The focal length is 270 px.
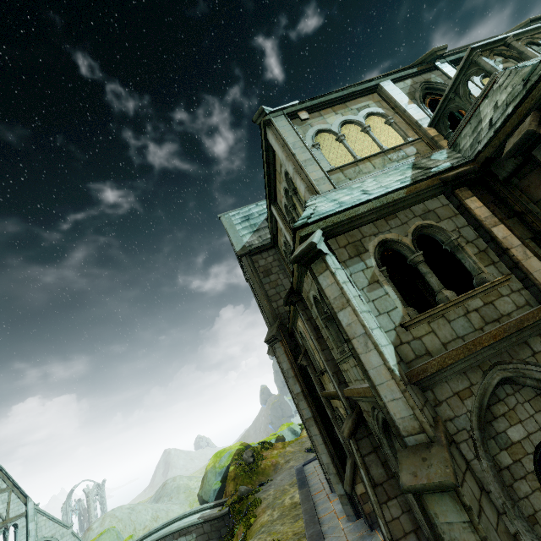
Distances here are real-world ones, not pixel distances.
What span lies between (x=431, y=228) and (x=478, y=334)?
8.26 ft

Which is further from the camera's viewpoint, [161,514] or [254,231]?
[161,514]

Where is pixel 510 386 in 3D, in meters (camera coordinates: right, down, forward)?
(4.55, 2.20, 5.12)

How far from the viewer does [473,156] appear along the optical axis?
6.64m

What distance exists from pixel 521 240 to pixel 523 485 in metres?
4.57

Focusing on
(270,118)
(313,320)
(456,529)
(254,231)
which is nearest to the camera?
(456,529)

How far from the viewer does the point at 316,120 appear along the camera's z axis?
9.64 m

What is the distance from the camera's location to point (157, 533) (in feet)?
74.0

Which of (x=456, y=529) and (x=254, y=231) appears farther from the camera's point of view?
(x=254, y=231)

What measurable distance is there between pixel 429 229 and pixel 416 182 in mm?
1172

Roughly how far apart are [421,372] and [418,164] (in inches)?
236

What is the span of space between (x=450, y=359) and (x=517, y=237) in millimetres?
3287

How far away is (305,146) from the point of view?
350 inches

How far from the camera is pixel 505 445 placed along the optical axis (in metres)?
4.73

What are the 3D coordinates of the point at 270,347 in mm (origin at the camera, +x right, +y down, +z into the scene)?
(-29, 5330, 18641)

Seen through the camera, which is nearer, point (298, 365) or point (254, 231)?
point (298, 365)

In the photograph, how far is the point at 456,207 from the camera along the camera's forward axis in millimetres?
6445

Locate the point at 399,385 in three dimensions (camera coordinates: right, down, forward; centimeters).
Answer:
(219, 194, 459)

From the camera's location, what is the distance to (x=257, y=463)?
1030 inches

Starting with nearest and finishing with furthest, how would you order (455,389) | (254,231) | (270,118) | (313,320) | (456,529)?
(456,529) → (455,389) → (313,320) → (270,118) → (254,231)

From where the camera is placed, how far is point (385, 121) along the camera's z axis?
949cm

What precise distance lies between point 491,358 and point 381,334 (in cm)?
206

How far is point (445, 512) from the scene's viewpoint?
384 centimetres
